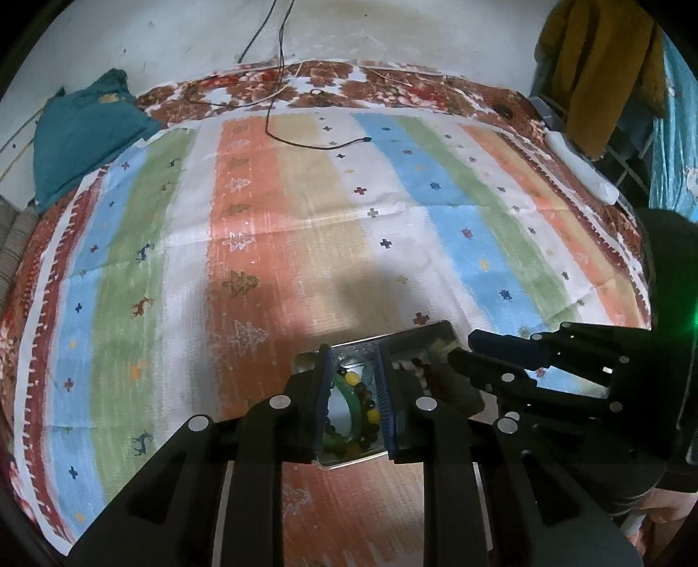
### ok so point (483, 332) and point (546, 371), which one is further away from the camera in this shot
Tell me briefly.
I'd go with point (546, 371).

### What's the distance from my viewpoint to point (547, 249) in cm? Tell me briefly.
Depth: 41.5 cm.

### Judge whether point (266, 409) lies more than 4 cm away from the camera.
Yes.

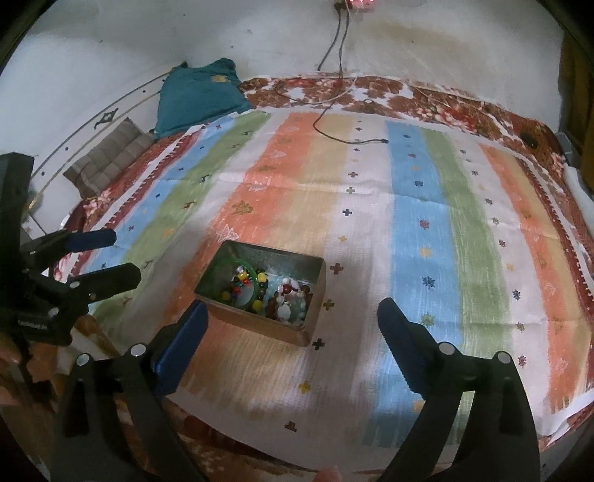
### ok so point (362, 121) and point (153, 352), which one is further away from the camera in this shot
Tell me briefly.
I'd go with point (362, 121).

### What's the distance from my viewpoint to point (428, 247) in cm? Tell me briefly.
Depth: 32.5 cm.

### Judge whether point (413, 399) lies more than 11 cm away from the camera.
Yes.

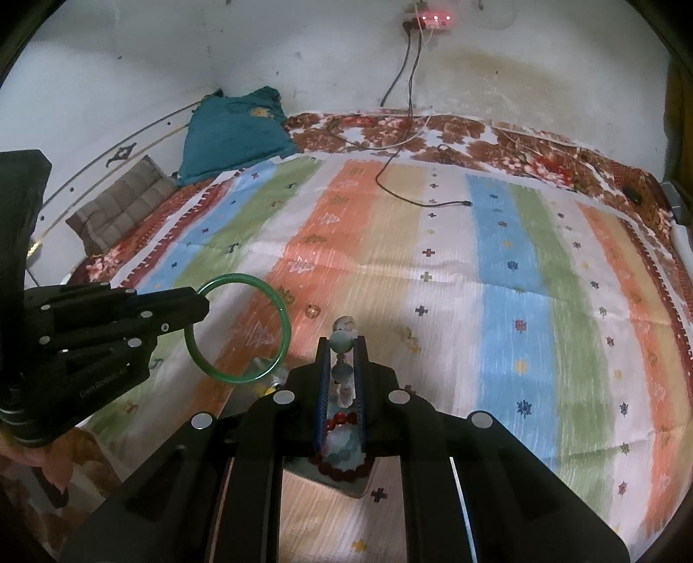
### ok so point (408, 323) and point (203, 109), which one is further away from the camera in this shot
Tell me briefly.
I'd go with point (203, 109).

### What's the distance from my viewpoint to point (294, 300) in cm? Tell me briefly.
Depth: 36.1 cm.

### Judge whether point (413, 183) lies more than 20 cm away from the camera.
Yes.

